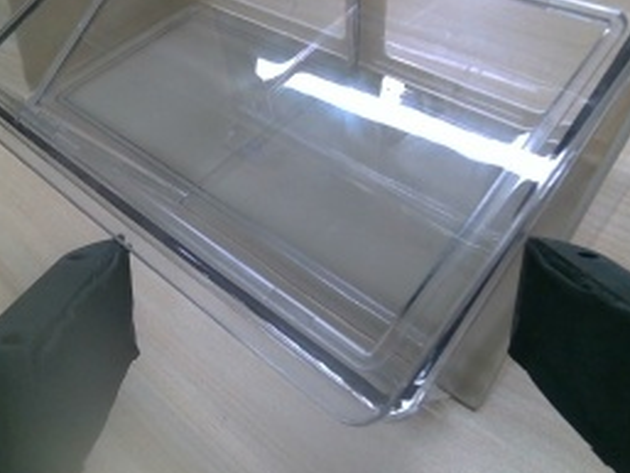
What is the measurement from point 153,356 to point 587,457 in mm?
138

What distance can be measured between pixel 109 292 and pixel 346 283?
0.127m

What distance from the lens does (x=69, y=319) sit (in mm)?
71

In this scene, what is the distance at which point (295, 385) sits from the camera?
0.174 meters

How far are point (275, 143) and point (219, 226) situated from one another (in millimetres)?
50

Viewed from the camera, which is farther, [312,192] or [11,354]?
[312,192]

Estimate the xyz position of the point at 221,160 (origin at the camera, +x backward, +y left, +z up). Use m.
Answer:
(-0.242, 0.043, 0.035)

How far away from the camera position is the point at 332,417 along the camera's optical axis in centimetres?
16.8

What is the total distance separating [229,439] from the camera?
0.164 metres

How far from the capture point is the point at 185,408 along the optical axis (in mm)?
171

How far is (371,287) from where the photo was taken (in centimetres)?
19.9

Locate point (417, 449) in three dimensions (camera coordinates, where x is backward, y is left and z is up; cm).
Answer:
(-16.1, -3.0, -6.3)

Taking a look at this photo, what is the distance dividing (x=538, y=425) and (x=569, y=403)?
87 mm

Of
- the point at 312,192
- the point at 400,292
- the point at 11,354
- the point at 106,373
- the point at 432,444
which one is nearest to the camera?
the point at 11,354

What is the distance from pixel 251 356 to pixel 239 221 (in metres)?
0.063

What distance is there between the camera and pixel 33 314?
0.069 meters

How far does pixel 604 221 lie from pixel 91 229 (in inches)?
8.07

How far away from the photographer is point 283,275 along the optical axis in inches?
8.11

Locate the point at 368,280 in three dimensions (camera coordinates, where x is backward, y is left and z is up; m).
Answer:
(-0.201, -0.020, -0.016)

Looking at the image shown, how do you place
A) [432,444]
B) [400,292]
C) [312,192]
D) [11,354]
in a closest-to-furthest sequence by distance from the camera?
[11,354] < [432,444] < [400,292] < [312,192]

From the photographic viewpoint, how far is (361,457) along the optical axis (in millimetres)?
160

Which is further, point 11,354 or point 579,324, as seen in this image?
point 579,324

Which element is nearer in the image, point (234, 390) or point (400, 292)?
point (234, 390)
